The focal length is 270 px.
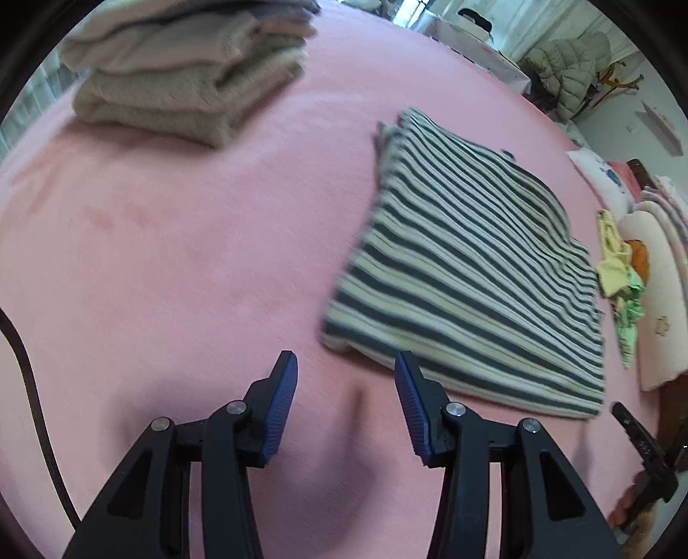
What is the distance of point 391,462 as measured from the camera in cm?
12.0

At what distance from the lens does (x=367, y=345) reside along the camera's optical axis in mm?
132

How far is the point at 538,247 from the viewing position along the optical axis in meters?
0.246

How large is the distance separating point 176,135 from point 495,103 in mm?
679

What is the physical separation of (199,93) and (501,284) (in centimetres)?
27.6

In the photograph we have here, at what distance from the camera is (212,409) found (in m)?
0.102

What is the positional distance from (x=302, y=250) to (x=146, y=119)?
17.5cm

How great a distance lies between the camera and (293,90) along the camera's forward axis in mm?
198

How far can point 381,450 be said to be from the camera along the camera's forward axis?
120mm

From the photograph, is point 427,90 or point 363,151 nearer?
point 363,151

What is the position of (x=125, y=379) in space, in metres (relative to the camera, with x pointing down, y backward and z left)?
(0.042, -0.090, 0.103)

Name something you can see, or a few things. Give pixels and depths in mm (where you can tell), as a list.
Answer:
- dark cable (31, 387)
- pink bed (172, 258): 117 mm
- black-and-cream striped garment (473, 267): 182 mm

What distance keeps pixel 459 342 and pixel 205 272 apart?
15.3 centimetres

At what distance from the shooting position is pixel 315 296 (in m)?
0.138

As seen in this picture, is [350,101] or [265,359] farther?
[350,101]

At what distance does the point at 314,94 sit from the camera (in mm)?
204

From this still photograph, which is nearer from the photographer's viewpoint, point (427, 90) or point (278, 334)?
point (278, 334)

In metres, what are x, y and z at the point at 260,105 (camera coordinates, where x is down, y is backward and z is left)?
(-0.156, -0.176, 0.070)
